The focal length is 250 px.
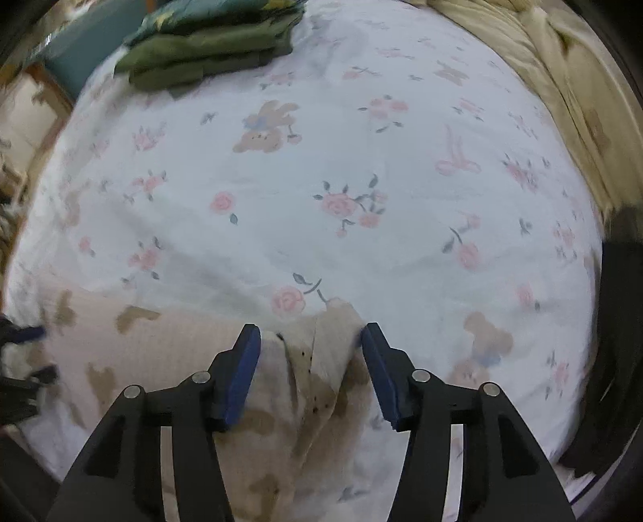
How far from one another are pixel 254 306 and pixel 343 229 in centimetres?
7.7

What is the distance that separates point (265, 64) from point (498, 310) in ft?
1.16

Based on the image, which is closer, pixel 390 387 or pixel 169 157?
pixel 390 387

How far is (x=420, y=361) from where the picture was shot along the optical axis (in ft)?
0.42

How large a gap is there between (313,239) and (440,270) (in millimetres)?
86

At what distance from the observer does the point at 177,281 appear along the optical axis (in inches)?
6.18

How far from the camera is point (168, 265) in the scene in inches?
6.30

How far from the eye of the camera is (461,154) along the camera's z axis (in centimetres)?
17.0

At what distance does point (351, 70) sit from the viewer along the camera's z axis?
0.701 ft

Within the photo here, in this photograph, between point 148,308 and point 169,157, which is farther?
point 169,157

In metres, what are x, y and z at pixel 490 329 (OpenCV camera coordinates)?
(0.119, 0.041, 0.130)

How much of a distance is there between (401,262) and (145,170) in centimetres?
23.9

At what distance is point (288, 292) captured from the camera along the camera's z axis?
0.496 feet

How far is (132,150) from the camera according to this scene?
193mm

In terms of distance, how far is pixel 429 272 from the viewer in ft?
0.48

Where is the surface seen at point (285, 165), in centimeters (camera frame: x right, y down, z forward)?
(-2.1, -8.0, 18.1)

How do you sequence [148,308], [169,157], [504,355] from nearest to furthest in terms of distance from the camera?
[504,355] → [148,308] → [169,157]

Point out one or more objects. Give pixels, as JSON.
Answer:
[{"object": "pants", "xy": [318, 370]}, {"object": "beige blanket", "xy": [563, 72]}]
